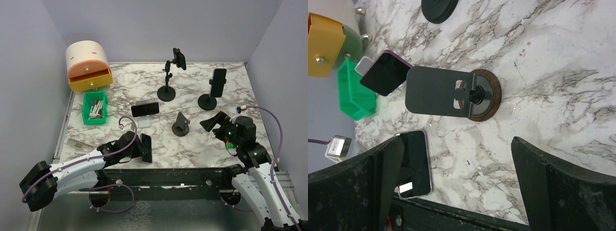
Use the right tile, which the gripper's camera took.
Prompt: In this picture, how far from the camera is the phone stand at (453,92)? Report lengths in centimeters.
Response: 27.9 cm

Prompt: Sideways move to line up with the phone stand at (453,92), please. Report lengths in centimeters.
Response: Left: 0.9 cm

